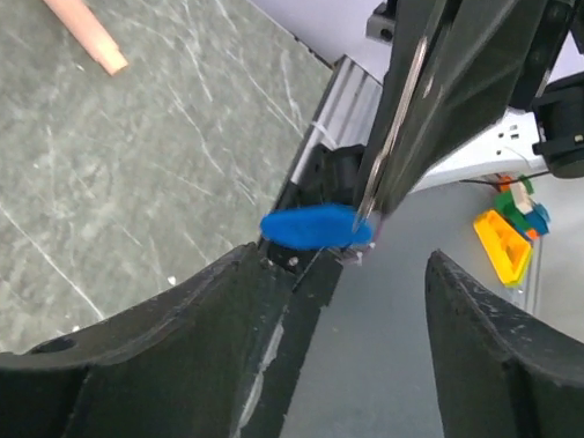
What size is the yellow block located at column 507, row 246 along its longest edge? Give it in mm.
I make the yellow block located at column 507, row 246 about 140 mm.
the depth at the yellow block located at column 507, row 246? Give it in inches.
37.0 in or so.
